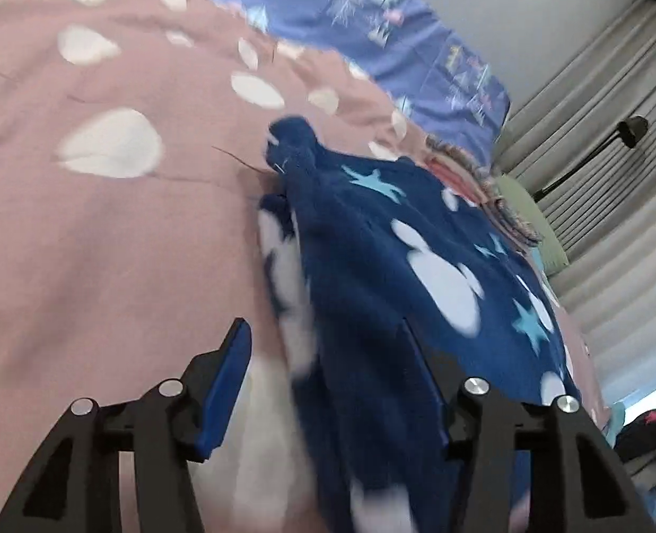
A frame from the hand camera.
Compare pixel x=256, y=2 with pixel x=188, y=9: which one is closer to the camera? pixel x=188, y=9
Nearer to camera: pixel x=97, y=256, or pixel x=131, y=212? pixel x=97, y=256
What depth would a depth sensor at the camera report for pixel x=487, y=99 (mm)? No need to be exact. 1182
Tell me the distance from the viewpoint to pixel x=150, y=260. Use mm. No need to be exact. 123
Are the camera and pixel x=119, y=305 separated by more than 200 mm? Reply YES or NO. NO.
